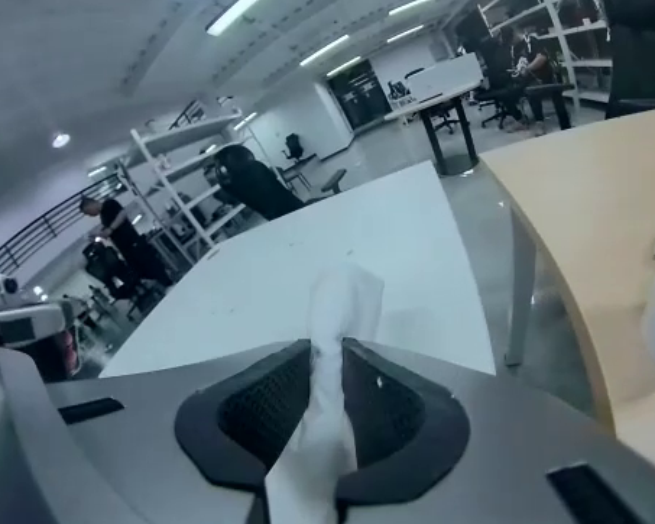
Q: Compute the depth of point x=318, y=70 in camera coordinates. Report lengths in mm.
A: 4252mm.
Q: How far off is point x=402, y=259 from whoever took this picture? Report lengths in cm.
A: 23.2cm.
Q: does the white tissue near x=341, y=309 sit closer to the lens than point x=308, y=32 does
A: Yes.
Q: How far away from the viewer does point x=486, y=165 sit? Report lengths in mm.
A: 300mm.
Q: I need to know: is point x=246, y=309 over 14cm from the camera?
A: Yes.
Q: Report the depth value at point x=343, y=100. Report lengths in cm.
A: 470.6cm.
